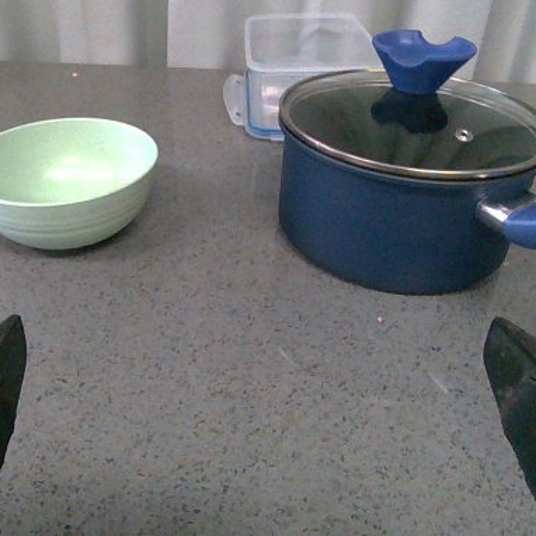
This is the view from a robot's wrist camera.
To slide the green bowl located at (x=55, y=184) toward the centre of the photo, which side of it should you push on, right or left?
left
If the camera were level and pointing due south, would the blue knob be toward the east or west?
west
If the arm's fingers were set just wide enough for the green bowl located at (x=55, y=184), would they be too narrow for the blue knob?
no
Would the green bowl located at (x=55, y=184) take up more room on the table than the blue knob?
yes
